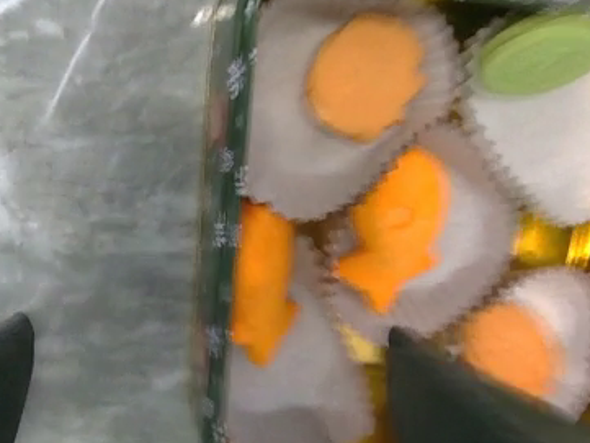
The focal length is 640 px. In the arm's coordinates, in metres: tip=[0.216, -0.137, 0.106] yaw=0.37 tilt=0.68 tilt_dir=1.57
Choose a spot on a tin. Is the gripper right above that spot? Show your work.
Tin: pixel (216, 275)
Where the gripper would land: (147, 245)
Error right in the picture ≈ 0.014 m
Error up in the picture ≈ 0.001 m
Picture right, in the arm's axes = (cos(yaw), sin(yaw)) = (cos(0.37), sin(0.37)) = (0.932, 0.362)
Picture up, in the arm's axes = (-sin(yaw), cos(yaw)) = (-0.362, 0.932)
Move = error right × picture right + error up × picture up = 0.014 × (0.932, 0.362) + 0.001 × (-0.362, 0.932) = (0.013, 0.006) m
Goal = tip + move = (0.216, -0.137) + (0.013, 0.006) = (0.229, -0.131) m
Length of the move = √(0.013² + 0.006²) = 0.014 m
Lined up (within 0.02 m)? 0.014 < 0.02, so yes
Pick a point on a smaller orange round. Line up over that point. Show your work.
Smaller orange round: pixel (514, 347)
Where the gripper would land: (147, 245)
Error right in the picture ≈ 0.142 m
Error up in the picture ≈ -0.042 m
Picture right, in the arm's axes = (cos(yaw), sin(yaw)) = (cos(0.37), sin(0.37)) = (0.932, 0.362)
Picture up, in the arm's axes = (-sin(yaw), cos(yaw)) = (-0.362, 0.932)
Move = error right × picture right + error up × picture up = 0.142 × (0.932, 0.362) + (-0.042) × (-0.362, 0.932) = (0.148, 0.012) m
Goal = tip + move = (0.216, -0.137) + (0.148, 0.012) = (0.364, -0.125) m
Length of the move = √(0.148² + 0.012²) = 0.148 m
Already lined up (within 0.02 m)? 0.148 ≥ 0.02, so no
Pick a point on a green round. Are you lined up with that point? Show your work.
Green round: pixel (548, 48)
Where the gripper would land: (147, 245)
Error right in the picture ≈ 0.129 m
Error up in the picture ≈ 0.071 m
Picture right, in the arm's axes = (cos(yaw), sin(yaw)) = (cos(0.37), sin(0.37)) = (0.932, 0.362)
Picture up, in the arm's axes = (-sin(yaw), cos(yaw)) = (-0.362, 0.932)
Move = error right × picture right + error up × picture up = 0.129 × (0.932, 0.362) + 0.071 × (-0.362, 0.932) = (0.095, 0.113) m
Goal = tip + move = (0.216, -0.137) + (0.095, 0.113) = (0.311, -0.024) m
Length of the move = √(0.095² + 0.113²) = 0.148 m
Lined up (within 0.02 m)? 0.148 ≥ 0.02, so no
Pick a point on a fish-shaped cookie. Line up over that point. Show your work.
Fish-shaped cookie: pixel (399, 231)
Where the gripper would land: (147, 245)
Error right in the picture ≈ 0.089 m
Error up in the picture ≈ 0.007 m
Picture right, in the arm's axes = (cos(yaw), sin(yaw)) = (cos(0.37), sin(0.37)) = (0.932, 0.362)
Picture up, in the arm's axes = (-sin(yaw), cos(yaw)) = (-0.362, 0.932)
Move = error right × picture right + error up × picture up = 0.089 × (0.932, 0.362) + 0.007 × (-0.362, 0.932) = (0.080, 0.039) m
Goal = tip + move = (0.216, -0.137) + (0.080, 0.039) = (0.296, -0.098) m
Length of the move = √(0.080² + 0.039²) = 0.089 m
Already lined up (within 0.02 m)? 0.089 ≥ 0.02, so no
